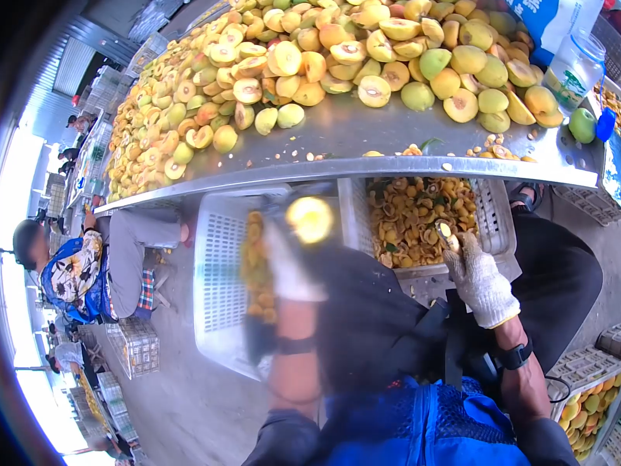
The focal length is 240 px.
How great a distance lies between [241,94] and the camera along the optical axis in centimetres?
42.4

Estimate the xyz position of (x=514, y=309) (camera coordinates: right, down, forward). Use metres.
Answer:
(0.272, 0.106, 0.223)

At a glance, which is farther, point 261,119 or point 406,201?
point 406,201

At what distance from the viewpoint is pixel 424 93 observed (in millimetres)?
318

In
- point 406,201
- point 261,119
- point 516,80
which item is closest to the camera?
point 516,80

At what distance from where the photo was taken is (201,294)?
695 millimetres

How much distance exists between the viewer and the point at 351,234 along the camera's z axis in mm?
504

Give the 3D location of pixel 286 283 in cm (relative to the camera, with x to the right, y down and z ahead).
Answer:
(-2.8, 5.6, 26.7)

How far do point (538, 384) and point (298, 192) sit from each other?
0.441 m

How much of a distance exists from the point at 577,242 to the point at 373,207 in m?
0.555

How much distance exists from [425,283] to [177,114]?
0.845 meters

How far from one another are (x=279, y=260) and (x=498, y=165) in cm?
31.3

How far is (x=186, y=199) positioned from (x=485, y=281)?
1.358m

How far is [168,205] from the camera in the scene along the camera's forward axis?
1.166m

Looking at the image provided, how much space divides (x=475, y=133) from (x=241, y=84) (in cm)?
45.9

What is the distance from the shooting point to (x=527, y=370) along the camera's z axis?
0.184m

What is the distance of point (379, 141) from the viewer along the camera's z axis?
0.366m

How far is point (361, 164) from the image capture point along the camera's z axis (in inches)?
12.44

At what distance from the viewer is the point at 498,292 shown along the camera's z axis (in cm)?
23.9

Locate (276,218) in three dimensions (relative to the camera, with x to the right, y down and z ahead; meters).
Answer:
(-0.036, -0.016, 0.251)

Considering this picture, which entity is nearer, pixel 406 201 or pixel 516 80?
pixel 516 80

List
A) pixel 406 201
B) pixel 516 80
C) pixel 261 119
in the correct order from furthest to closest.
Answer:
pixel 406 201, pixel 261 119, pixel 516 80
